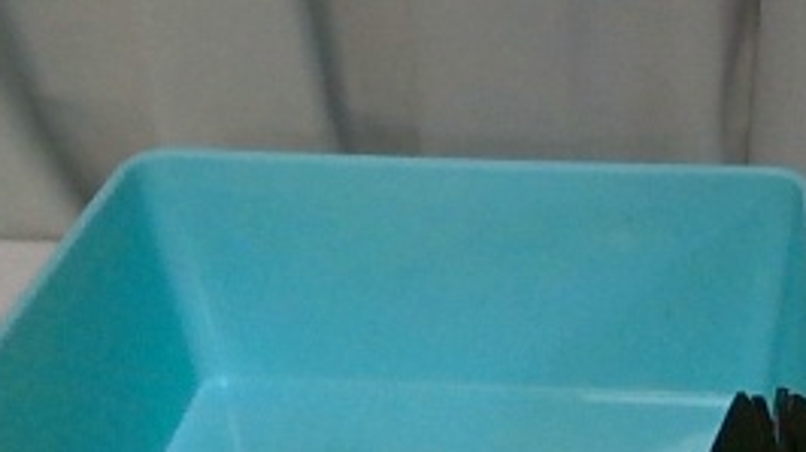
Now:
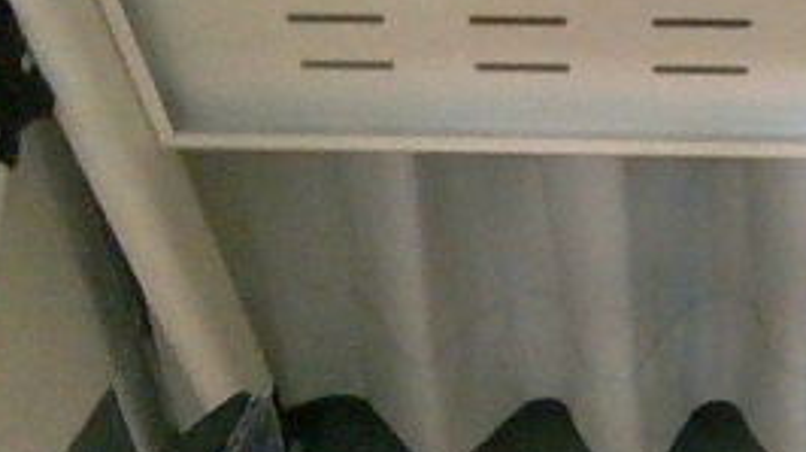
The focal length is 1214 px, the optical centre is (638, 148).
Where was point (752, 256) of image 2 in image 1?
hidden
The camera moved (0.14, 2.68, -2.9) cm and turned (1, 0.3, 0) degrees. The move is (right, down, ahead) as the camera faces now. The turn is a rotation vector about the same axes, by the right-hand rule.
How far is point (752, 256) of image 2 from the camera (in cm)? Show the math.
Same point in image 1: hidden, so can't triangulate
Depth by eye ≈ 73.9 cm
